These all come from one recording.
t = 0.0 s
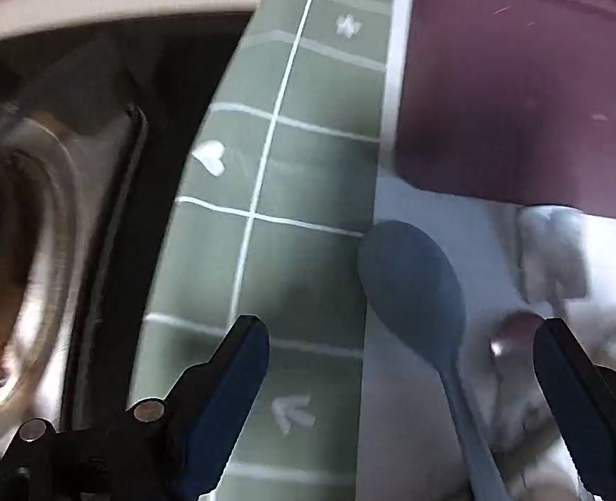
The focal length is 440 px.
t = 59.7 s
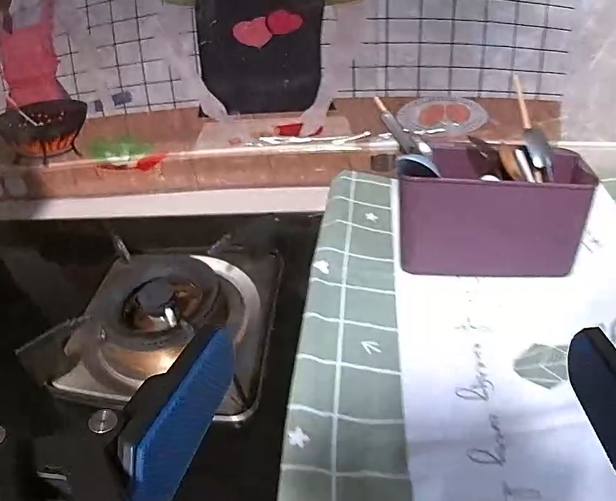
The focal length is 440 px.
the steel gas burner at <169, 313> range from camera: 0.36 m
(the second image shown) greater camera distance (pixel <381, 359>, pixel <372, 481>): pixel <381, 359>
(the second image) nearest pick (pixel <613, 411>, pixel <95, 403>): pixel <613, 411>
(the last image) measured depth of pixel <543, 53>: 0.46 m
